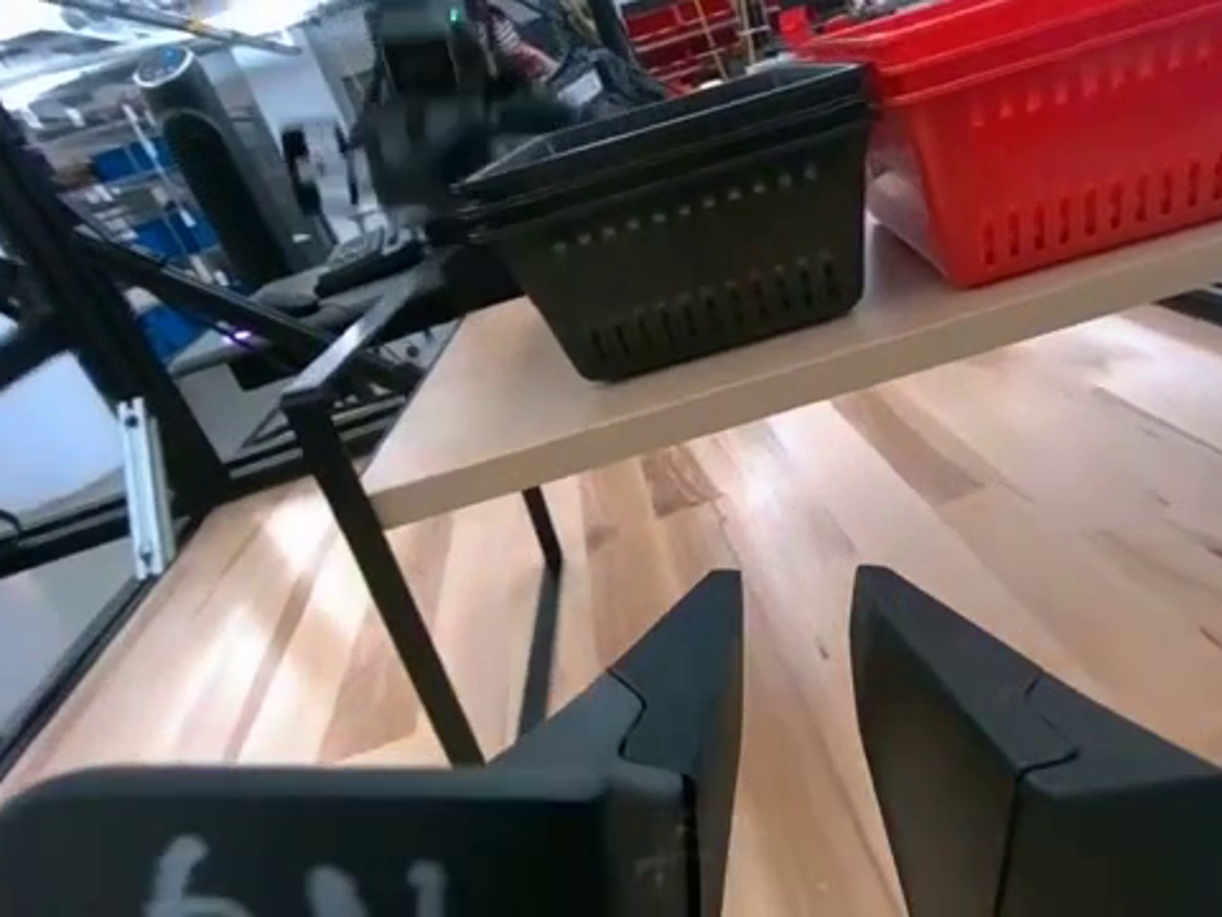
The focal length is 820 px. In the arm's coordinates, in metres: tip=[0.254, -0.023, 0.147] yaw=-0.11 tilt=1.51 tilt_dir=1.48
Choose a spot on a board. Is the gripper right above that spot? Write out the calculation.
Board: at (915, 334)
Where the gripper would land: below the picture
Gap right in the picture: about 0.044 m
Gap up in the picture: about 0.132 m
Picture right, in the arm's axes = (cos(yaw), sin(yaw)) = (cos(-0.11), sin(-0.11)) = (0.994, -0.110)
Picture up, in the arm's axes = (-sin(yaw), cos(yaw)) = (0.110, 0.994)
Move = gap right * picture right + gap up * picture up = 0.044 * (0.994, -0.110) + 0.132 * (0.110, 0.994) = (0.058, 0.126) m
New position = tip + move = (0.254, -0.023) + (0.058, 0.126) = (0.312, 0.103) m
Length of the move = sqrt(0.058^2 + 0.126^2) = 0.139 m
Lined up (within 0.02 m)? 0.139 >= 0.02, so no
